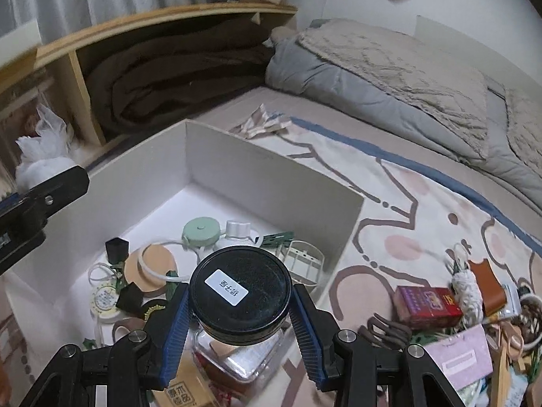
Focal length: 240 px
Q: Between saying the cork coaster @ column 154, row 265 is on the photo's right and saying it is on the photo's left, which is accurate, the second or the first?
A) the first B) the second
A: B)
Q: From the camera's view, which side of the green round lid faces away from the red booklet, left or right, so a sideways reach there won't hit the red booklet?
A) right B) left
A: B)
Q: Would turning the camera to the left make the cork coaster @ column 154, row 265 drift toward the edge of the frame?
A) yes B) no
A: B)
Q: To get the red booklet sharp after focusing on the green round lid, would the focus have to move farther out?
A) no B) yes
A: A)
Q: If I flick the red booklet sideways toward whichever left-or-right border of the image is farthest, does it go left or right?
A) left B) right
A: A)
